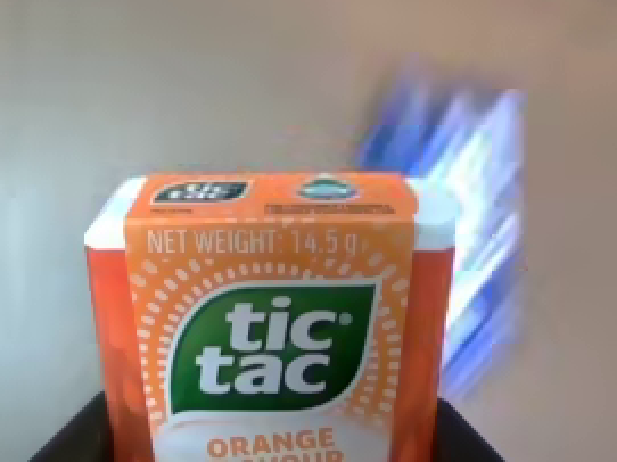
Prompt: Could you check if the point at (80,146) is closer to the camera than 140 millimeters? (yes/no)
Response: no

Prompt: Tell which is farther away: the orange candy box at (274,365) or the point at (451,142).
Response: That's the point at (451,142).

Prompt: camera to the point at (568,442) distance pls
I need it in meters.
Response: 0.260 meters or so.

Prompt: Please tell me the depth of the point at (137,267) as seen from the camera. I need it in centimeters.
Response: Close to 6.6 centimeters.

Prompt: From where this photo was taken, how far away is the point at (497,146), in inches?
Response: The point at (497,146) sits about 10.4 inches away.

